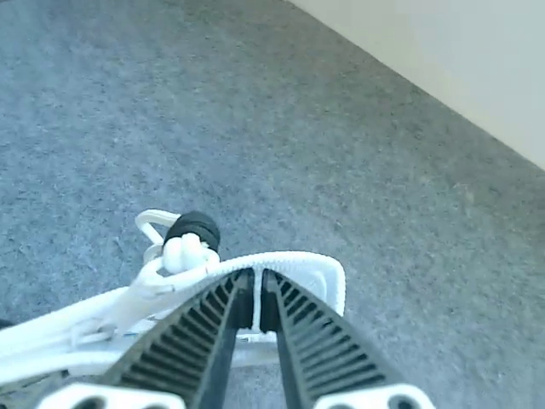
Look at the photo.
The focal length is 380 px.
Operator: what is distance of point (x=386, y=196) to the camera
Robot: Around 35.0cm.
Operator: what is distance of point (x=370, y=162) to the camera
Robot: Around 36.6cm.
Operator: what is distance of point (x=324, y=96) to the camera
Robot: Around 39.9cm.
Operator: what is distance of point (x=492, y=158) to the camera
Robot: Around 37.9cm.
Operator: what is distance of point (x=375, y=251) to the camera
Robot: Around 32.5cm.
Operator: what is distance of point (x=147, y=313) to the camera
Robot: Around 13.4cm.
